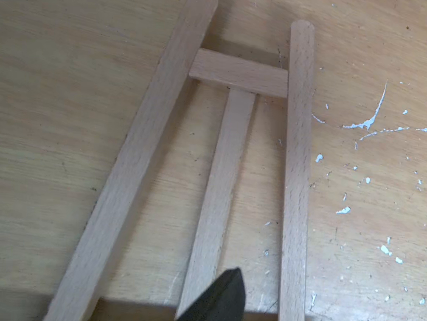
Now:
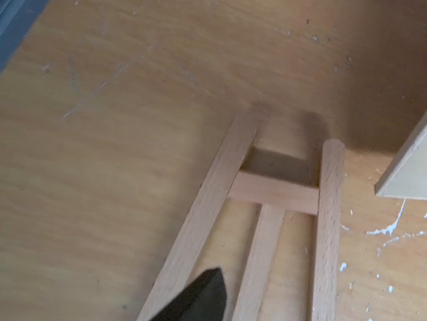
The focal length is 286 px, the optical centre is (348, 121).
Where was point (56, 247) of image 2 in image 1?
[14, 129]
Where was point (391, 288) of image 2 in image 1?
[368, 179]
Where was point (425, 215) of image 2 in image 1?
[404, 111]
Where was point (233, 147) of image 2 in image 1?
[191, 24]
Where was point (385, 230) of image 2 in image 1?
[362, 125]
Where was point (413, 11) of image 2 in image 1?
out of view
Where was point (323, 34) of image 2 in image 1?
out of view
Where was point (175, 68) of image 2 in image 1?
out of view
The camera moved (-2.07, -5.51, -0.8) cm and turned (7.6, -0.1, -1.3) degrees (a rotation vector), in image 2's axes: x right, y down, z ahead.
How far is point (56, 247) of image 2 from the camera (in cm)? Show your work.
Same point in image 1: (14, 129)
Lens distortion: small, but non-square pixels can throw off triangulation
Estimated depth ≈ 19.5 cm
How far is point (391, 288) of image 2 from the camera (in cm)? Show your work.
Same point in image 1: (368, 179)
Lens distortion: small, but non-square pixels can throw off triangulation
Estimated depth ≈ 24.8 cm
